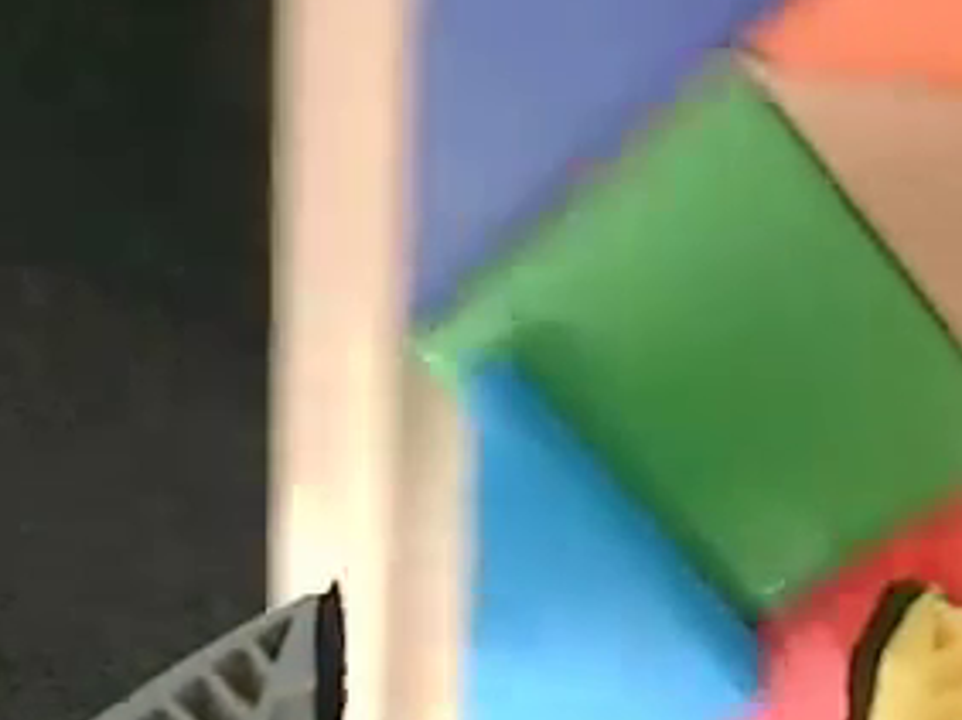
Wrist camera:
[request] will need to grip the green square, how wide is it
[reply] 1.6 in
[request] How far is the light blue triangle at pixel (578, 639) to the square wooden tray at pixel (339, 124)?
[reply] 2.0 in
